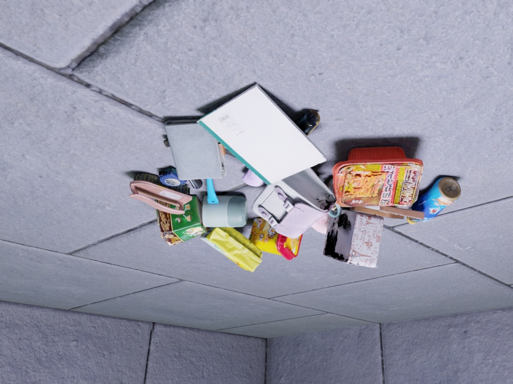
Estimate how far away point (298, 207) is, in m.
1.09
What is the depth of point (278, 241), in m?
1.36
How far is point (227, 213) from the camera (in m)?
1.25
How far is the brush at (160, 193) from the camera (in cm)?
118.4
